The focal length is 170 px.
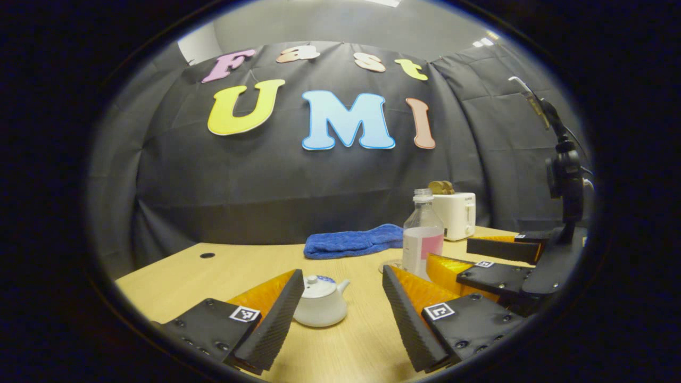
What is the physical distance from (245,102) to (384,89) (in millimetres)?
674

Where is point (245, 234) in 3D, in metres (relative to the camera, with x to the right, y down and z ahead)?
(-0.369, 0.173, 0.584)

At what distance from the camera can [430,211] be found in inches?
8.95

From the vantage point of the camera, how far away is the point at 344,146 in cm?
63.9

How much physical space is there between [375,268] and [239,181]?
0.57 m

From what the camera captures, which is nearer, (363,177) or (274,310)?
(274,310)

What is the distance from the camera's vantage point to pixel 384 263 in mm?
396

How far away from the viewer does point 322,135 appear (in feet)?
2.04

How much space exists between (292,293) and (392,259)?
15.22 inches

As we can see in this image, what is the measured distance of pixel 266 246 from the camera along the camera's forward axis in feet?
1.95

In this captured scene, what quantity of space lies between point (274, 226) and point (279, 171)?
23.9 cm

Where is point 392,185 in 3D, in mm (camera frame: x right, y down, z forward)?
(221, -48, 677)

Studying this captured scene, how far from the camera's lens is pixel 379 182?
666 millimetres

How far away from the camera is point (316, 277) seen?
0.672 ft

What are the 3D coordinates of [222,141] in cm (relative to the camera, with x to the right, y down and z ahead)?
(-48.0, -25.7, 54.5)

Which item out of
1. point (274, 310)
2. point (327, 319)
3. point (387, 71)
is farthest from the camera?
point (387, 71)

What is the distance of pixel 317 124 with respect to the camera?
0.62 m

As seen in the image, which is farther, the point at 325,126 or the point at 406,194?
the point at 406,194

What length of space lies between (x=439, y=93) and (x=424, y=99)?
19.1cm

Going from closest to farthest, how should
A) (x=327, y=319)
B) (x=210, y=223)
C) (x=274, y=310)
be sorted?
(x=274, y=310) < (x=327, y=319) < (x=210, y=223)

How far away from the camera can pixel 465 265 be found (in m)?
0.11

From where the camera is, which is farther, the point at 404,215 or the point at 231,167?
the point at 404,215

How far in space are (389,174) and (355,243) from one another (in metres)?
0.35
